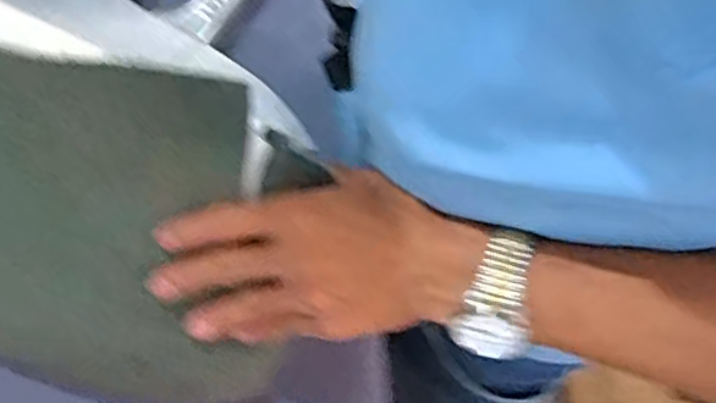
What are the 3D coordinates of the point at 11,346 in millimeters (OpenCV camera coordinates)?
(-218, 91, 455)

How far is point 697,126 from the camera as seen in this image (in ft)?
0.834

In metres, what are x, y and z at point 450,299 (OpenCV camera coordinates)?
(0.046, 0.050, 0.379)

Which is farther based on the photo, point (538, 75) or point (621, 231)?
point (621, 231)

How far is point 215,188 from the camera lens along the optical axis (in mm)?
424

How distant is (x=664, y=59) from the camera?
9.63 inches

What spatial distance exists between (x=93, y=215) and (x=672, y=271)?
0.305 m

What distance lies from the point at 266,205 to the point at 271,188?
1.4 centimetres

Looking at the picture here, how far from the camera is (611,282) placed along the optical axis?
0.346m

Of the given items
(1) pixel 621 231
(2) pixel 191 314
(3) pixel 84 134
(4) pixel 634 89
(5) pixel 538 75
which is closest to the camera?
(4) pixel 634 89

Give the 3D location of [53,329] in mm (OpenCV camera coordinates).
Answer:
(-187, 78, 445)

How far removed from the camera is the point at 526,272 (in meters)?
0.361

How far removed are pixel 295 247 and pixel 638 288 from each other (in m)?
0.167

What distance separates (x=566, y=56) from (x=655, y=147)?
47 millimetres

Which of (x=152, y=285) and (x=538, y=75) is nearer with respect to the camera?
(x=538, y=75)

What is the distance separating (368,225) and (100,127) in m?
0.158

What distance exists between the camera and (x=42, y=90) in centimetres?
38.7

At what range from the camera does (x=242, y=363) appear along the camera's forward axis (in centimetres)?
48.1

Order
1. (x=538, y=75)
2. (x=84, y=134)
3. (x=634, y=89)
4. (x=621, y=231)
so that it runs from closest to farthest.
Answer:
(x=634, y=89) → (x=538, y=75) → (x=621, y=231) → (x=84, y=134)

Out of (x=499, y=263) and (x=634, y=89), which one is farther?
(x=499, y=263)

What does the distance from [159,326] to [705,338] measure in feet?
0.986

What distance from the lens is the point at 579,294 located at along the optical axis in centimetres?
35.2

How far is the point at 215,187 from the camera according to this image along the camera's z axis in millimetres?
424
